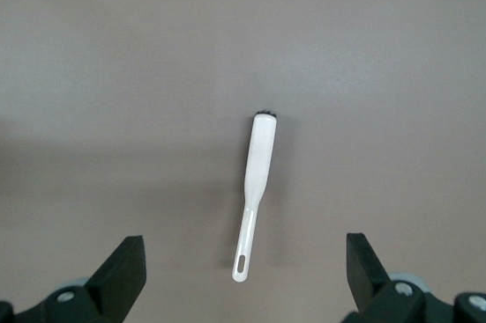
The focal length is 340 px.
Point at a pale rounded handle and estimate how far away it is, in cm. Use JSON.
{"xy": [250, 215], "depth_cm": 59.5}
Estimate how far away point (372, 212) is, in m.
0.635
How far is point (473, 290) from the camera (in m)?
0.640
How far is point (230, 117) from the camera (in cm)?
62.8
